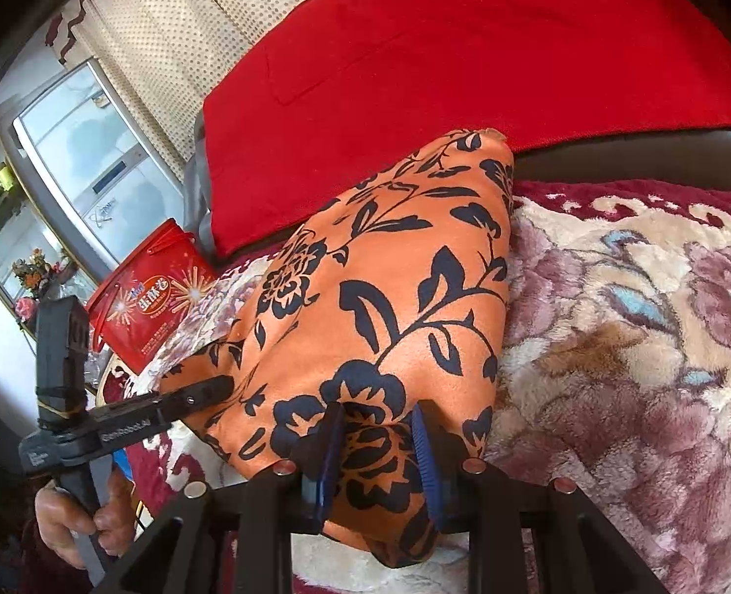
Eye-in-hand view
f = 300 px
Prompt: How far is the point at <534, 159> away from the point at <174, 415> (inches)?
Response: Around 15.5 inches.

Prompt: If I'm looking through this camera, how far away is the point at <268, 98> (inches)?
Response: Around 19.8 inches.

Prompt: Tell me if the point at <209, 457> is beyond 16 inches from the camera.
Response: No.

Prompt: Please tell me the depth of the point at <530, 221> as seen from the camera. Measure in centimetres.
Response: Around 23.4 centimetres.

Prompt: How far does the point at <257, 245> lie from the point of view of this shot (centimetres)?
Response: Around 60.3 centimetres.

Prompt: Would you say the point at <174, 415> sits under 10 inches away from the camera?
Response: Yes.

